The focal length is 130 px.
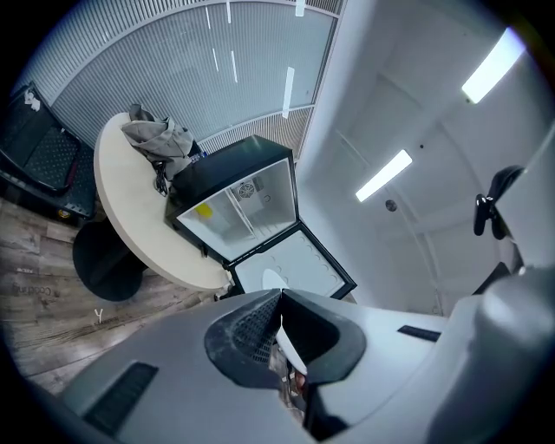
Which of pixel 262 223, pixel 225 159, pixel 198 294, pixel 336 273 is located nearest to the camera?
pixel 225 159

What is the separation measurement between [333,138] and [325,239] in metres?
2.201

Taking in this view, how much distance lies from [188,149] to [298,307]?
767 millimetres

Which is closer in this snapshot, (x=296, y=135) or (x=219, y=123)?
(x=219, y=123)

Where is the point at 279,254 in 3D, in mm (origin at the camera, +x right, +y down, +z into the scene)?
(2, 153, 613)

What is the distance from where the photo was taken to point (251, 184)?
2.088ft

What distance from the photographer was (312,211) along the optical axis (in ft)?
10.407

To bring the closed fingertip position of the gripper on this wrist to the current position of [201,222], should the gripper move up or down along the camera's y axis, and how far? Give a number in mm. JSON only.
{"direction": "up", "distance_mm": 54}

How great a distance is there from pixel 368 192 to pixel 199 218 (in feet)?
7.416

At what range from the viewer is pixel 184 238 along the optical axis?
40.6cm

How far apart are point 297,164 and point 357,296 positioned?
10.927 ft

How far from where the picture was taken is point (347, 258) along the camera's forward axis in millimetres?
2850

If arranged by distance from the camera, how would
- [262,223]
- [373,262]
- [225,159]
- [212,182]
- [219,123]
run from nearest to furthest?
1. [212,182]
2. [225,159]
3. [262,223]
4. [219,123]
5. [373,262]

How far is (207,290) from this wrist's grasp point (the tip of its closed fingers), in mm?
412

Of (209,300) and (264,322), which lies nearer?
(264,322)

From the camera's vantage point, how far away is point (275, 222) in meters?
0.713

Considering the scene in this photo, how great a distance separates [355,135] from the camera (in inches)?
74.21

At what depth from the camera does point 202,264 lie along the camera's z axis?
439 mm

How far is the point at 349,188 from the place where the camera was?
261.5 cm

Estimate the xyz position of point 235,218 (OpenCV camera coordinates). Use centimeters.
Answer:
(-25.2, -2.0, 72.9)

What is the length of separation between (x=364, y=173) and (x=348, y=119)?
3.318 feet

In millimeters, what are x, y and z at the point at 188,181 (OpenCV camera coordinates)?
(-335, -151, 417)

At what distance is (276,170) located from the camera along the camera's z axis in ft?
1.746

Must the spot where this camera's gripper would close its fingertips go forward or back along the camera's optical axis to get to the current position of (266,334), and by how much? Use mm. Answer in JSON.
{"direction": "back", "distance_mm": 27}

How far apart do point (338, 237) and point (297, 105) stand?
2.742 metres

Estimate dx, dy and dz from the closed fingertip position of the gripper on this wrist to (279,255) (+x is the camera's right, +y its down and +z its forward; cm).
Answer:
(-0.6, 10.3, 50.0)

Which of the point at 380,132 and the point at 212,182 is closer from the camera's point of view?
the point at 212,182
